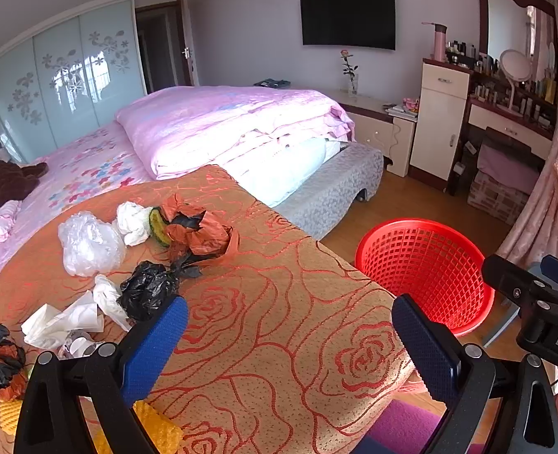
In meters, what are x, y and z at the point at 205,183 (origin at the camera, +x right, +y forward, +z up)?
(-0.120, 0.399, 0.071)

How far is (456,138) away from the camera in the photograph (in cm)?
112.2

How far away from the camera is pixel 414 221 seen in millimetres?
362

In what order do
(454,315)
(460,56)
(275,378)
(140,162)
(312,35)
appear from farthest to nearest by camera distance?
(312,35) → (460,56) → (140,162) → (454,315) → (275,378)

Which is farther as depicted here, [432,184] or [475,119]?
[432,184]

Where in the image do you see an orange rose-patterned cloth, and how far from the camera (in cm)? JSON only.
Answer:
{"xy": [273, 323], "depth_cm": 20.4}

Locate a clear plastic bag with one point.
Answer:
[89, 243]

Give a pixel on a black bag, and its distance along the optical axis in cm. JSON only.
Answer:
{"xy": [148, 288], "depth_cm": 19.1}

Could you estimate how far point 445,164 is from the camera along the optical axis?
1.266 m

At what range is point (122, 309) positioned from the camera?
19.4cm

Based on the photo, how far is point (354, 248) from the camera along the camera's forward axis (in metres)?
1.081

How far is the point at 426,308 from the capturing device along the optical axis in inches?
15.74

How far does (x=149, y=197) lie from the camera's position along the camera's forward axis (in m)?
0.381

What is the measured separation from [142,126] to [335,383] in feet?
3.426

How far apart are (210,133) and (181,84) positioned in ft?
11.368

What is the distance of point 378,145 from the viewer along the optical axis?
155.9 centimetres

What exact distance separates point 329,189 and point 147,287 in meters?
0.880

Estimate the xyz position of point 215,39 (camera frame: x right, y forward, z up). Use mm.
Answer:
(-913, 2791, 2627)

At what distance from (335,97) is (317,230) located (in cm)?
125.1

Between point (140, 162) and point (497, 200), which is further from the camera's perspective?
point (497, 200)
